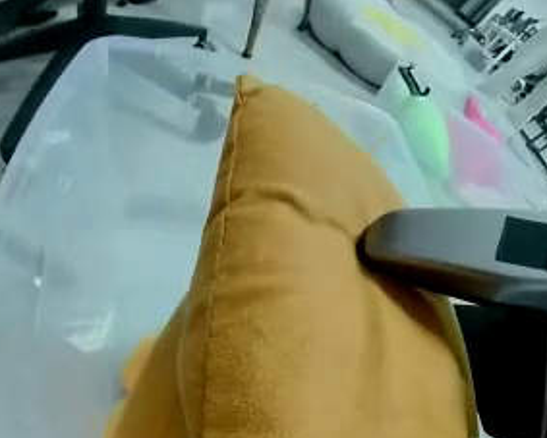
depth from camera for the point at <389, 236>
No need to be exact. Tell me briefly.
10 cm or so.

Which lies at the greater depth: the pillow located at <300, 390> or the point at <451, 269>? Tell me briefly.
It would be the point at <451, 269>.

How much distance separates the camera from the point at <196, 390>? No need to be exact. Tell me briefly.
Depth: 7 cm.

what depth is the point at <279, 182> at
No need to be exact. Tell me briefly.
10 cm.

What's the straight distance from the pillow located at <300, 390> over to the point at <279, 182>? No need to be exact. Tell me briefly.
That's roughly 6 cm.

